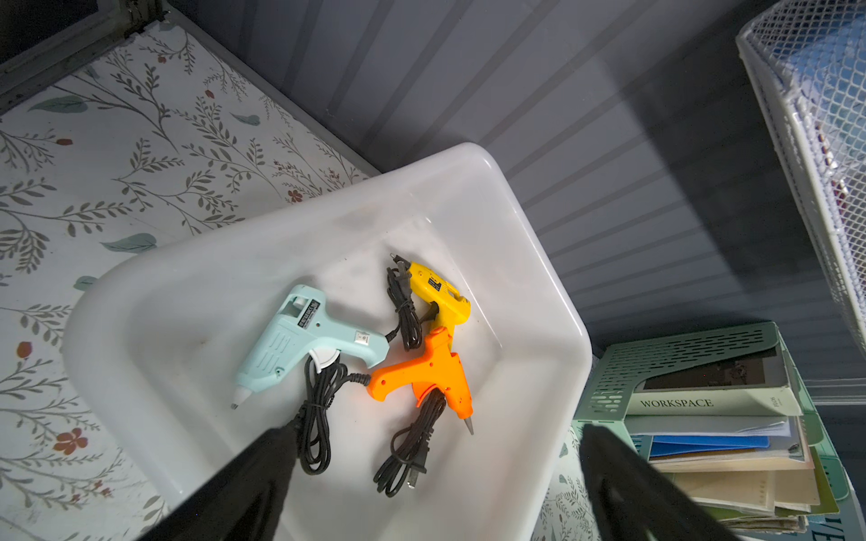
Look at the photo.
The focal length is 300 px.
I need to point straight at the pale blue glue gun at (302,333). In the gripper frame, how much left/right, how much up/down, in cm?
12.0 centimetres left; 8.7 centimetres down
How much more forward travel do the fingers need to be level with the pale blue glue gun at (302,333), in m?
roughly 0.163 metres
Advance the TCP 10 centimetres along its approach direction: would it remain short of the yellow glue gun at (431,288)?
yes
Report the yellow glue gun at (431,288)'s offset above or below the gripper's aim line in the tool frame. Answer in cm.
10.6 centimetres down
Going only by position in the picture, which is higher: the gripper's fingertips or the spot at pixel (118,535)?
the gripper's fingertips
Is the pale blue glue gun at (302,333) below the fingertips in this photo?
no
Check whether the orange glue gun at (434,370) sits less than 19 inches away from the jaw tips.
yes
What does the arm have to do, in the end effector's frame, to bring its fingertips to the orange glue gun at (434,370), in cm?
0.3 centimetres right; 15.8 centimetres down; 19.2 centimetres forward
